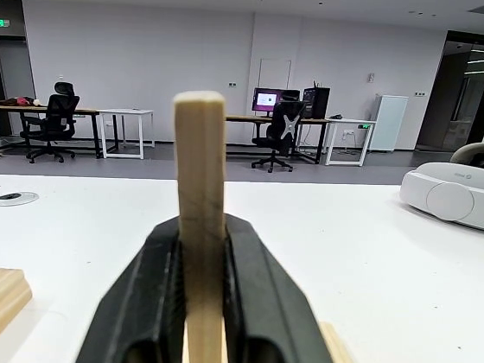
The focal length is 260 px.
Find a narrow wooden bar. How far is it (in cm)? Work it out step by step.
Position in the image: (201, 181)
Endpoints: (179, 236), (224, 234)
Size in pixels = sqrt((224 - 179)^2 + (236 - 234)^2) = 45 px
Physical size ≈ 1.3 cm
Distance = focal length * physical size / size in pixels = 260 * 1.3 / 45 = 7.5 cm
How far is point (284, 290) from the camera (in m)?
0.061
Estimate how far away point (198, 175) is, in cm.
6.9
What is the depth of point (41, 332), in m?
0.176
